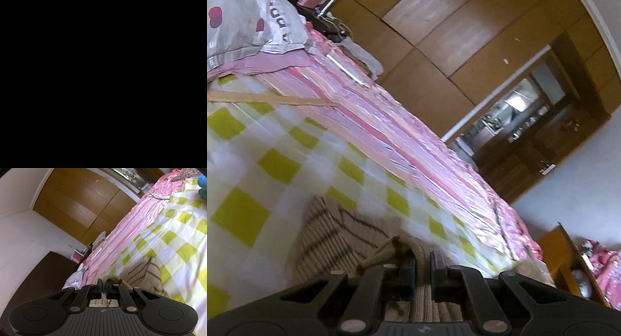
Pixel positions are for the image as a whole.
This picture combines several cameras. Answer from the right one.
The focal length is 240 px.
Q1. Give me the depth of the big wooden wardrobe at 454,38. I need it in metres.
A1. roughly 1.967 m

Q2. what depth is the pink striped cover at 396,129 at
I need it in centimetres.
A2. roughly 85.0 cm

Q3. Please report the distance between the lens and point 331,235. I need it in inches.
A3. roughly 9.8 in

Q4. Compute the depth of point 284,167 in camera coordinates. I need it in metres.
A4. roughly 0.308 m

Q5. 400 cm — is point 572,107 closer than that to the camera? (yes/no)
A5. yes

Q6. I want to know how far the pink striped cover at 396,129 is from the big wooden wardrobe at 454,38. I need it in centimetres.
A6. roughly 159.6 cm

